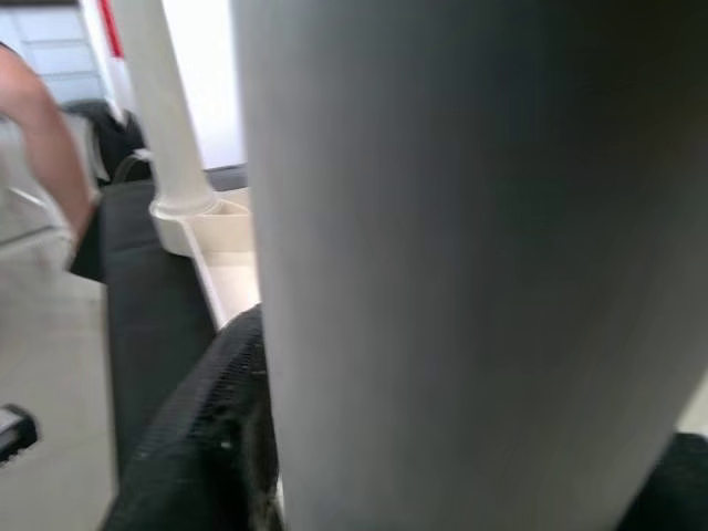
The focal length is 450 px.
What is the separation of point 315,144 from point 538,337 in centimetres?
3.2

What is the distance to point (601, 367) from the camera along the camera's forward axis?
2.06 inches

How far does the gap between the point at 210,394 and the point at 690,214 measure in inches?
2.46

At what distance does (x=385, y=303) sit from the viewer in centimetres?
5.1

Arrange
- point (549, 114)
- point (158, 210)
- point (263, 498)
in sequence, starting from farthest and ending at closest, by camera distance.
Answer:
point (158, 210), point (263, 498), point (549, 114)

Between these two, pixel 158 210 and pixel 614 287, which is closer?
pixel 614 287

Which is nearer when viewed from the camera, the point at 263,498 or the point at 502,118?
the point at 502,118

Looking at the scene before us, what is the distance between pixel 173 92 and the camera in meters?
0.314

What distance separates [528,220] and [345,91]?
0.022m

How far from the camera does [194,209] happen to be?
32.9 centimetres

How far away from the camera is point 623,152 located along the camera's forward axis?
41mm

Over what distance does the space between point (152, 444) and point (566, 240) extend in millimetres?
58

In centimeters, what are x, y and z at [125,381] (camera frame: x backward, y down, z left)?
(-25.6, 6.7, 13.1)

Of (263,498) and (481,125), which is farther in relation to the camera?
(263,498)

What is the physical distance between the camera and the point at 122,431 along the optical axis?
0.752ft

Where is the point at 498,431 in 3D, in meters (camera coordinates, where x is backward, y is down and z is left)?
(-0.056, 0.021, -0.018)

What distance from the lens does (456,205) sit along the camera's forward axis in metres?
0.044

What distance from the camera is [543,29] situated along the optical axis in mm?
38

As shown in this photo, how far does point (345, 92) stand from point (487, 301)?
2.6cm

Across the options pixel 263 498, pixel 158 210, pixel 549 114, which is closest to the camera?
pixel 549 114

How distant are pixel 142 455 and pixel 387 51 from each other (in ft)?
0.192

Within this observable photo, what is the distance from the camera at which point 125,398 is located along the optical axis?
0.245 metres

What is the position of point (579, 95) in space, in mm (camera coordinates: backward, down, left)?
(-40, -15, -20)
